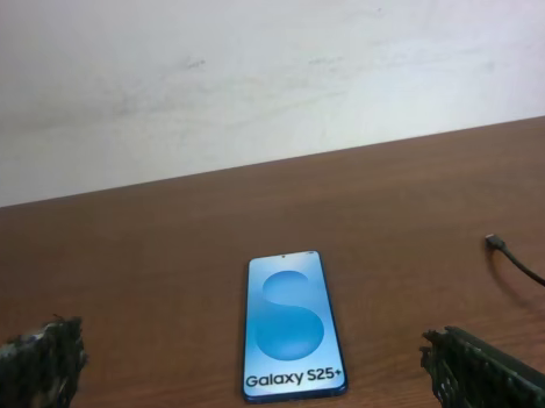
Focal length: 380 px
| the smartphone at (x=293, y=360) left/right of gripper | right |
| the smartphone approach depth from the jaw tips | 13 cm |
